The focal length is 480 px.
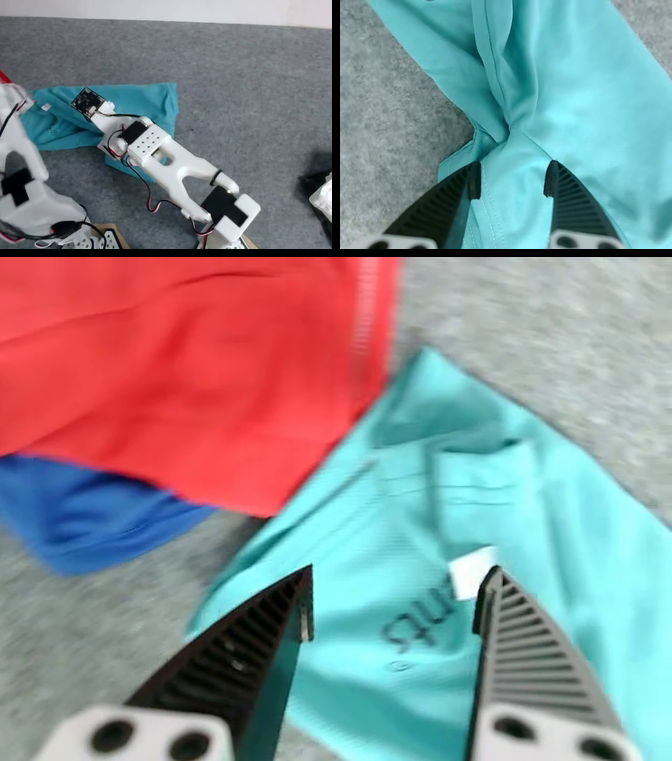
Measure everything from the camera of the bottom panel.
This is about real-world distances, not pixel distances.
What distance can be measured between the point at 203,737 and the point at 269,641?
29mm

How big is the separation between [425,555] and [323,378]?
80 millimetres

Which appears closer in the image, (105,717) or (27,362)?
(105,717)

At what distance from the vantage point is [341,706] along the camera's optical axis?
182 mm

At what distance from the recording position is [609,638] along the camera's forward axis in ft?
0.636

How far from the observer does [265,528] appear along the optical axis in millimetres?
184

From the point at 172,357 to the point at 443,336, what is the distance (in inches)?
4.00

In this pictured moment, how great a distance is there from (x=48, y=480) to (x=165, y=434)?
4.2 centimetres

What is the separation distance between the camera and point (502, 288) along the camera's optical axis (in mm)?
181

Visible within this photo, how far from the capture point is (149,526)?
7.11 inches

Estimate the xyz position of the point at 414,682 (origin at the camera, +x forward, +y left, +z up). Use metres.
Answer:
(0.189, -0.034, -0.071)

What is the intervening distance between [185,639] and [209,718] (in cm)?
12.3

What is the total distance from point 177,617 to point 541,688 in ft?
0.485

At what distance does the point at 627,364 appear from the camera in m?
0.186

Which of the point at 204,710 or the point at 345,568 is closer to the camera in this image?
the point at 204,710

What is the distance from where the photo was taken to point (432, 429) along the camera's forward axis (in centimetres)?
18.8

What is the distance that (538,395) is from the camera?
0.614 ft

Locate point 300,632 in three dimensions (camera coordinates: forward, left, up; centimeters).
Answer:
(12.1, 0.7, -3.2)

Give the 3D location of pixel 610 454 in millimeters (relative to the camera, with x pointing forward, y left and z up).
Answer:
(193, -114, 20)

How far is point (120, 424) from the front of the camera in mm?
170
